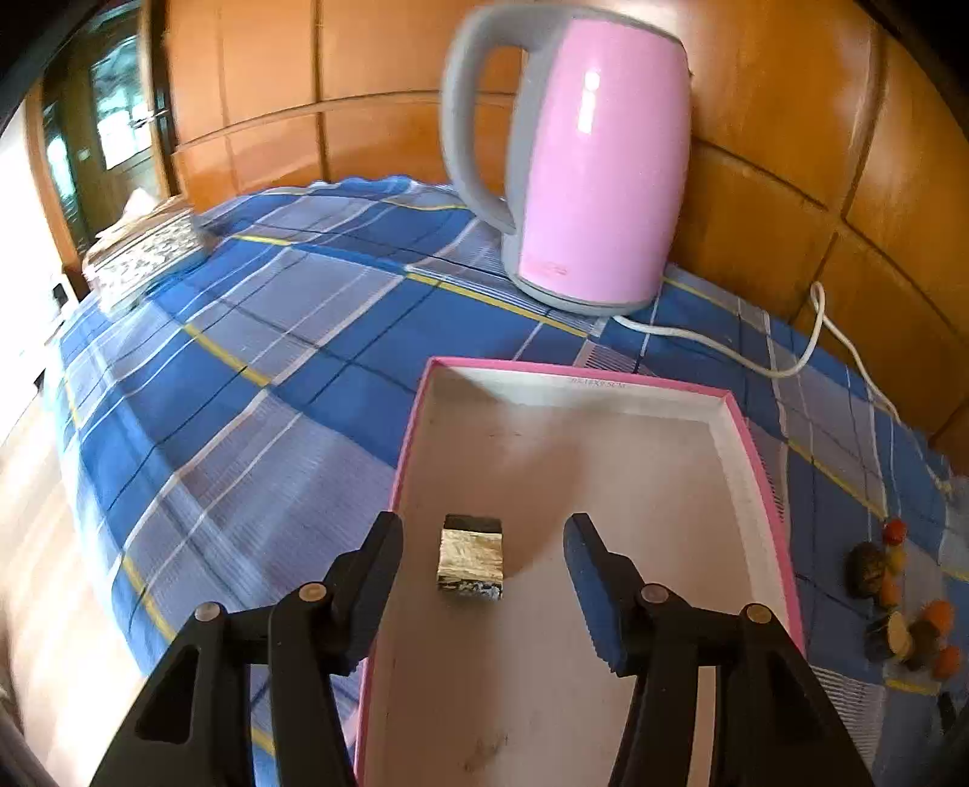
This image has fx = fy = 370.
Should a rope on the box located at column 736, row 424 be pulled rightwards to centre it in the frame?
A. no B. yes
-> A
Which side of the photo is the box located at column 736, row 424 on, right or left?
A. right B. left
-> A
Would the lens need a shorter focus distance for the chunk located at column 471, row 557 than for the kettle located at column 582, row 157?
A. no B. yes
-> B
